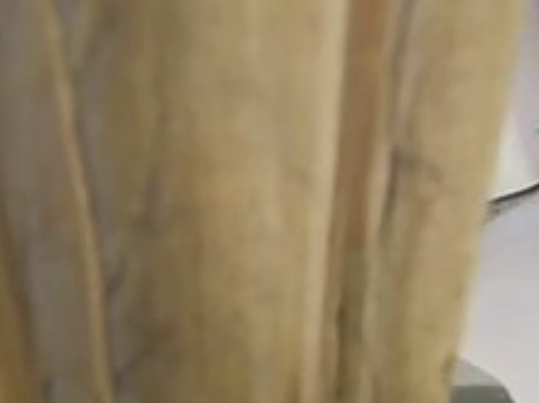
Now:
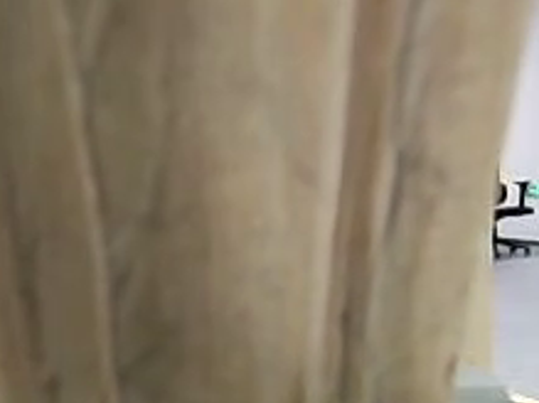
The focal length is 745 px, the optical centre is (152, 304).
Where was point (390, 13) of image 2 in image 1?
moved
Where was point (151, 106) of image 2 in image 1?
moved
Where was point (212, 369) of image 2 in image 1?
moved
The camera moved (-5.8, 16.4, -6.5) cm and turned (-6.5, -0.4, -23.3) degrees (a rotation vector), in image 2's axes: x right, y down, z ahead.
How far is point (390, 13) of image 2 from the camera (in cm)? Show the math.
Same point in image 1: it moved, so can't triangulate
Depth by eye ≈ 4.9 cm
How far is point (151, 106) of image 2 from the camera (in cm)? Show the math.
Same point in image 1: it moved, so can't triangulate
Depth by eye ≈ 5.0 cm
